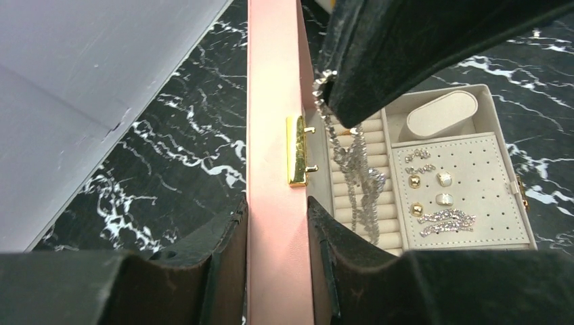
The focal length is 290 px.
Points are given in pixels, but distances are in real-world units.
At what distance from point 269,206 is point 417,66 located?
0.256 ft

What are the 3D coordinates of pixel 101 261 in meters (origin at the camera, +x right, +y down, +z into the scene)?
(-0.021, 0.011, 0.034)

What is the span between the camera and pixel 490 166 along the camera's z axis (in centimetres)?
28.1

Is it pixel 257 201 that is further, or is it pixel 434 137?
pixel 434 137

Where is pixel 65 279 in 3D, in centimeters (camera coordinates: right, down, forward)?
(-2.4, 1.3, 3.2)

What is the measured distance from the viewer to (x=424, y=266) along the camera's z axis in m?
0.035

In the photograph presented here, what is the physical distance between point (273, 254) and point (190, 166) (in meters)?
0.332

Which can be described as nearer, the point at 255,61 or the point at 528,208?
the point at 255,61

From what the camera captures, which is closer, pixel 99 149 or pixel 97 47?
pixel 97 47

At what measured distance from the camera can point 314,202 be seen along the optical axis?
12.7cm

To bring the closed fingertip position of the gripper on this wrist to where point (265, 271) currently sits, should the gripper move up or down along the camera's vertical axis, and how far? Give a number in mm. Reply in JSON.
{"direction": "down", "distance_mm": 25}

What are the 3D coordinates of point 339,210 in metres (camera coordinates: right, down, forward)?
(0.059, 0.046, 0.298)

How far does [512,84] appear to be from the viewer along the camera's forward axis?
0.369 m

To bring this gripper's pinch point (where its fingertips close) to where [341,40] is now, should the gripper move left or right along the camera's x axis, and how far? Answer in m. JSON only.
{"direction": "right", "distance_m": 0.017}

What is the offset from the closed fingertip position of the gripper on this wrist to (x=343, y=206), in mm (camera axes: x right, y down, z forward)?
(65, 24, 148)

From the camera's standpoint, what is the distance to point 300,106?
135mm

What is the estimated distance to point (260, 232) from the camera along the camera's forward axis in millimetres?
123

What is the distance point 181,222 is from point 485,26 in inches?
15.59

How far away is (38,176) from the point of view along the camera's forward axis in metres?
0.411

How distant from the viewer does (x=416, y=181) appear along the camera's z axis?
0.953ft

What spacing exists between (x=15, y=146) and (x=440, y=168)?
506 millimetres

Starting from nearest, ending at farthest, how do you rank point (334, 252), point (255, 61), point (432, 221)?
point (334, 252)
point (255, 61)
point (432, 221)

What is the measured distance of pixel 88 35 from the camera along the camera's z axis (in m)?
0.370

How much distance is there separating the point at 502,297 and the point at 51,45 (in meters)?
0.459

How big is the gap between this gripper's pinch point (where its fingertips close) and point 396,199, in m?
0.182

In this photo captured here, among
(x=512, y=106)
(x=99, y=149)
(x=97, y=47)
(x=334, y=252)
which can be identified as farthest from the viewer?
(x=99, y=149)

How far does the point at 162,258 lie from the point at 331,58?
0.064 metres
